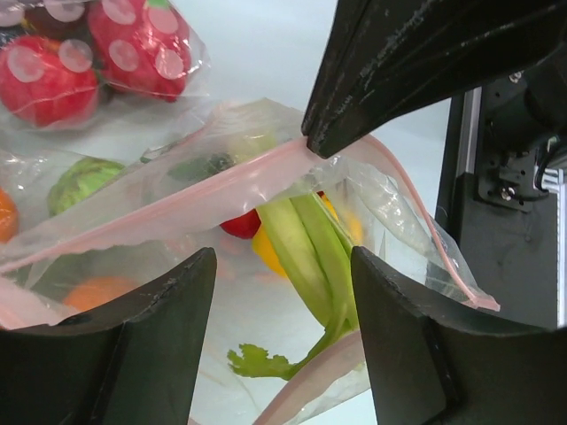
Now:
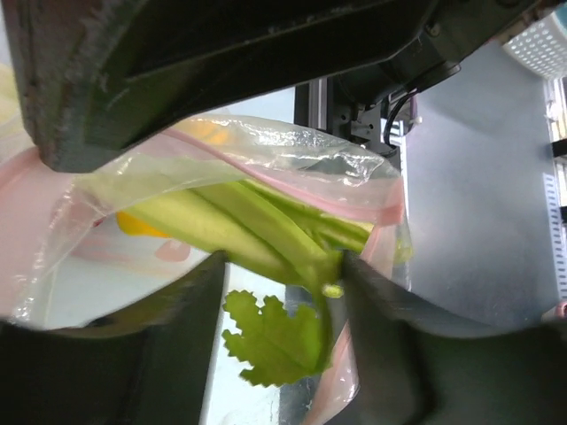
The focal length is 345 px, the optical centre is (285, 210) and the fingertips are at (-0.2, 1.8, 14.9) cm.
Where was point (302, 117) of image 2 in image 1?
[451, 158]
